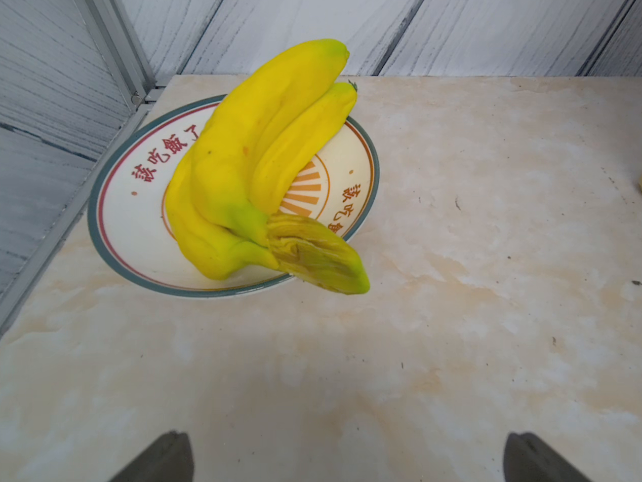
Q1. Which direction, left or right, aligns the end effector with the banana at (310, 131)?
A1. left

Q2. Looking at this photo, what's the depth of the plate at (330, 194)? (in millimetres)
A2. 247

Q3. How much approach distance remains between the fingertips and the banana at (310, 131)? (in millimetres)
A3. 189

Q4. which direction should the robot hand go, and how much, to face the plate at (330, 194) straight on
(in millimetres)
A4. 4 to the left, then 10 up

